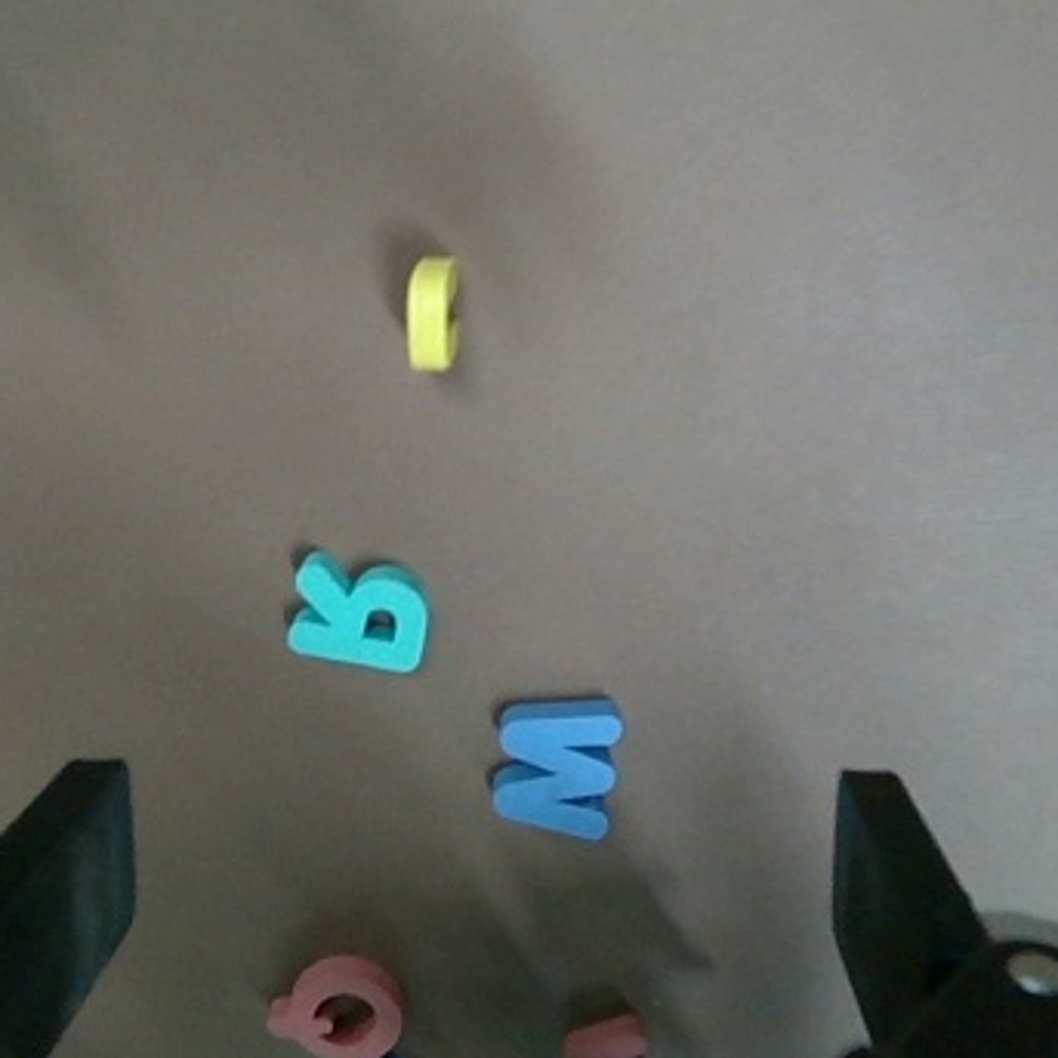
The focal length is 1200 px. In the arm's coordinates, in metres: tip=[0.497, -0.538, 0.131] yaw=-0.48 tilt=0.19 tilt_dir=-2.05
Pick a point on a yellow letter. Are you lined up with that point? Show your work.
Yellow letter: at (436, 313)
Spot straight below the gripper: (518, 475)
Error right in the image: about -0.016 m
Error up in the image: about 0.046 m
Image right, in the arm's axes = (cos(yaw), sin(yaw)) = (cos(-0.48), sin(-0.48)) = (0.887, -0.462)
Image up, in the arm's axes = (-sin(yaw), cos(yaw)) = (0.462, 0.887)
Move = error right * image right + error up * image up = -0.016 * (0.887, -0.462) + 0.046 * (0.462, 0.887) = (0.007, 0.048) m
Goal = tip + move = (0.497, -0.538) + (0.007, 0.048) = (0.504, -0.490) m
Length of the move = sqrt(0.007^2 + 0.048^2) = 0.049 m
Lined up (within 0.02 m)? 0.049 >= 0.02, so no
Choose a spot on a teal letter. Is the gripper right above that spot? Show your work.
Teal letter: at (362, 612)
Spot straight below the gripper: (518, 475)
Error right in the image: about -0.040 m
Error up in the image: about -0.033 m
Image right, in the arm's axes = (cos(yaw), sin(yaw)) = (cos(-0.48), sin(-0.48)) = (0.887, -0.462)
Image up, in the arm's axes = (-sin(yaw), cos(yaw)) = (0.462, 0.887)
Move = error right * image right + error up * image up = -0.040 * (0.887, -0.462) + (-0.033) * (0.462, 0.887) = (-0.051, -0.011) m
Goal = tip + move = (0.497, -0.538) + (-0.051, -0.011) = (0.446, -0.549) m
Length of the move = sqrt((-0.051)^2 + (-0.011)^2) = 0.052 m
Lined up (within 0.02 m)? 0.052 >= 0.02, so no
